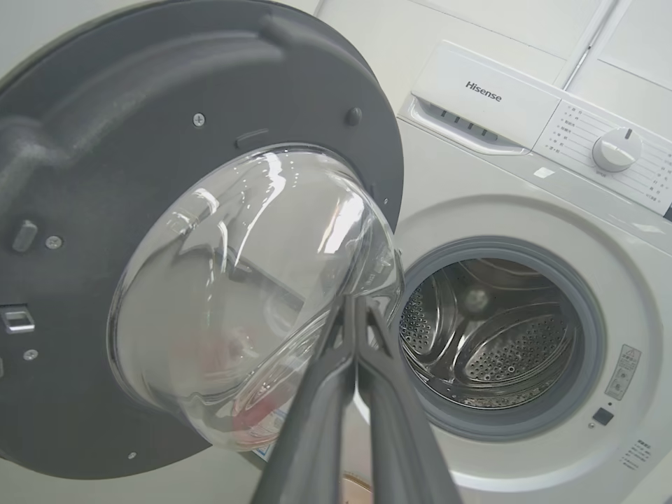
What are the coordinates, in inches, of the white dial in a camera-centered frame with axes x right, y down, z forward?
[13.3, -5.1, 16.3]

